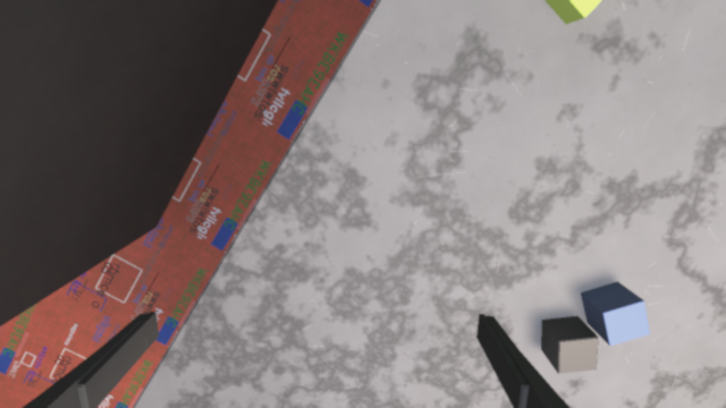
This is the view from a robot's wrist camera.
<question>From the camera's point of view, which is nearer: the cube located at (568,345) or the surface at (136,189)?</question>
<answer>cube located at (568,345)</answer>
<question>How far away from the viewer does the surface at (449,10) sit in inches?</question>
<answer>9.4</answer>
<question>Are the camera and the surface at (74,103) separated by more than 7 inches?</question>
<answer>yep</answer>
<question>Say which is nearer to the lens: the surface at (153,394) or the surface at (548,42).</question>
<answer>surface at (548,42)</answer>
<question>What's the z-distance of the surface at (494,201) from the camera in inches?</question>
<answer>10.8</answer>
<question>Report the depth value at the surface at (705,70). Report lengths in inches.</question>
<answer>9.8</answer>
